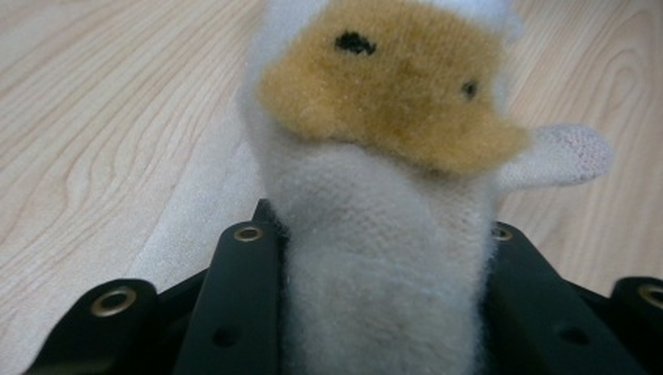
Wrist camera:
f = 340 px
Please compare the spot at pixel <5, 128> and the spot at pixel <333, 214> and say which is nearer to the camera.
The spot at pixel <333, 214>
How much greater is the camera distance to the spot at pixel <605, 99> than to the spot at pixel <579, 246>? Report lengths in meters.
0.03 metres
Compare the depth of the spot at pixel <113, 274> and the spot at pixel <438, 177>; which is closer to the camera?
The spot at pixel <438, 177>
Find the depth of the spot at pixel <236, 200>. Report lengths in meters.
0.12 metres
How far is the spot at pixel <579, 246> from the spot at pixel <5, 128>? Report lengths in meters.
0.22 metres
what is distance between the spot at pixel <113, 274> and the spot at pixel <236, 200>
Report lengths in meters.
0.05 metres
